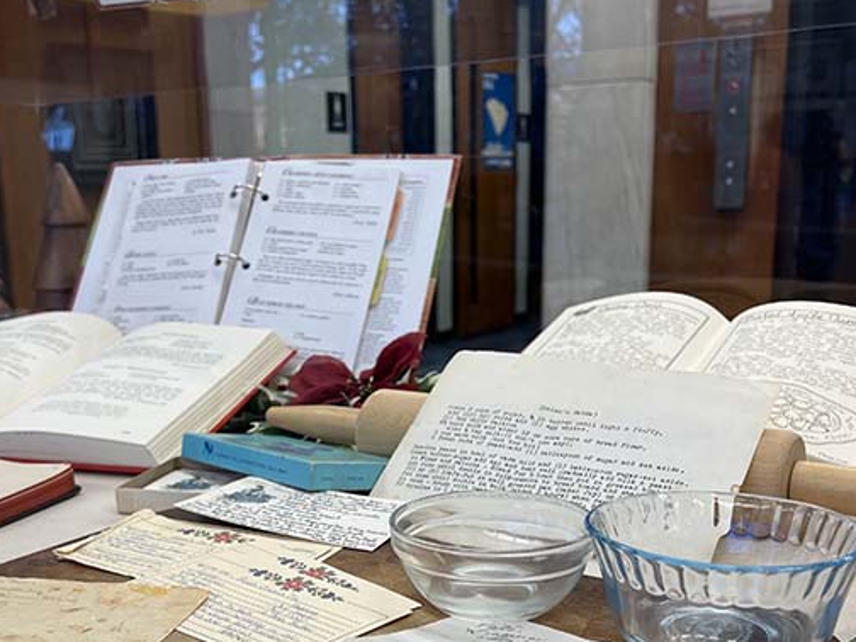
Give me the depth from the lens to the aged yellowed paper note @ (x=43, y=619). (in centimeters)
~71.2 centimeters.
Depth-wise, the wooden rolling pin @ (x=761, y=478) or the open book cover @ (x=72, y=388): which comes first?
The wooden rolling pin.
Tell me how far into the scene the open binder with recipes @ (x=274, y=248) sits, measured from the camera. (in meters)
~1.239 meters.
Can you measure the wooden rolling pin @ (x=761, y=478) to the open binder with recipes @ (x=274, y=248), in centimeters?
~56.8 centimeters.
